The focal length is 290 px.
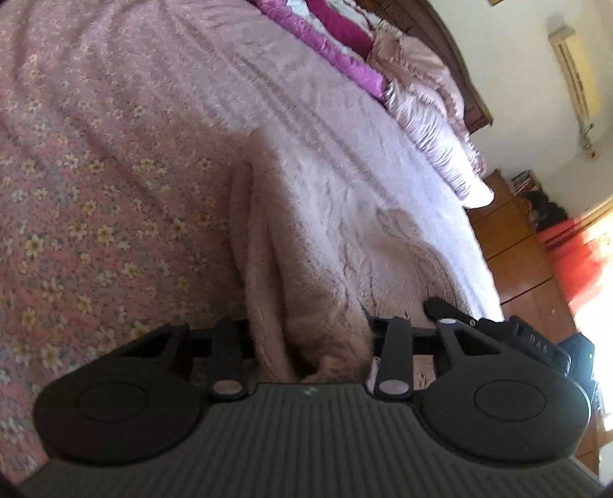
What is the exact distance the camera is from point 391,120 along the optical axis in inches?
37.76

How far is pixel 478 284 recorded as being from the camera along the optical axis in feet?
2.37

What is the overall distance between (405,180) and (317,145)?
33.4 cm

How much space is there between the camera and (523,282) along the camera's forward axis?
1.48 metres

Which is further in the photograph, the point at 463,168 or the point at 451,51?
the point at 451,51

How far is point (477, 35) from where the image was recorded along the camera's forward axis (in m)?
1.38

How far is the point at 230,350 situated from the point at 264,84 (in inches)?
14.91

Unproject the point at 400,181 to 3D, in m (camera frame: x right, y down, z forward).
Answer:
(0.194, -0.122, 0.592)

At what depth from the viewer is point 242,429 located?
4.7 cm

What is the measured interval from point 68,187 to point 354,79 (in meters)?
0.97

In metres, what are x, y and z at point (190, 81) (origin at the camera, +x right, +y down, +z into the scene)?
(-0.124, -0.162, 0.246)

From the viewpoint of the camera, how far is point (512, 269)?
1595 millimetres

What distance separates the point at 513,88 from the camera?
62.47 inches

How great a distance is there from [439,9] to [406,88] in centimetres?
112.4

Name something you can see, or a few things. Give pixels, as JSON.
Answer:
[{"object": "quilt", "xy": [345, 46]}]

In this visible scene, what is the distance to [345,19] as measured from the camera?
41.46 inches

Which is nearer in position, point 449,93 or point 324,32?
point 324,32

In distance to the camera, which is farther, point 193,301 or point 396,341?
point 193,301
